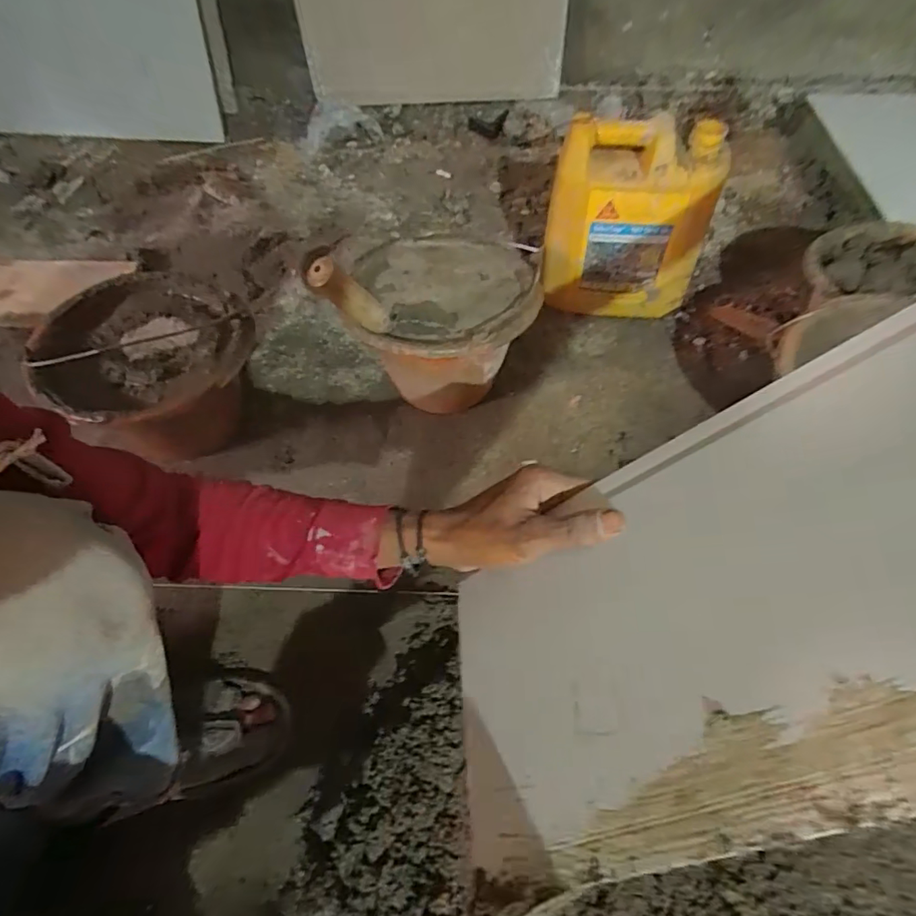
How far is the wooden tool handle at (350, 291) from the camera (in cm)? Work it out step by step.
Opposite edges: (310, 261), (385, 331)
Real size ≈ 11.6 cm
Size in pixels = √((385 − 310)² + (331 − 261)²) = 103 px
Focal length ≈ 520 px
Depth = focal length × real size ÷ size in pixels = 520 × 11.6 ÷ 103 = 58.6 cm
